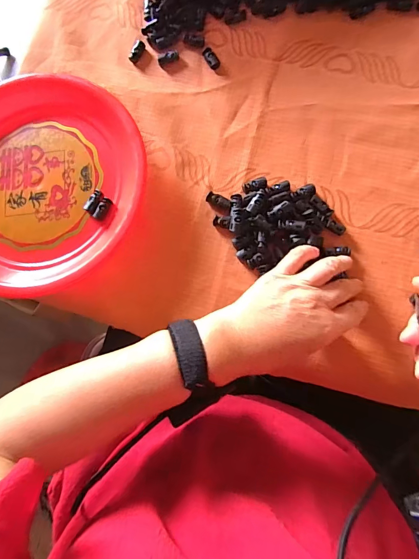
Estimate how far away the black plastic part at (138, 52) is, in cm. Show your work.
Opposite edges: (143, 41), (131, 63)
Actual size ≈ 3.2 cm
Apparent size = sqrt((143 - 131)^2 + (63 - 41)^2) = 25 px
Focal length ≈ 360 px
Distance from the camera = focal length * actual size / apparent size = 360 * 3.2 / 25 = 46.1 cm
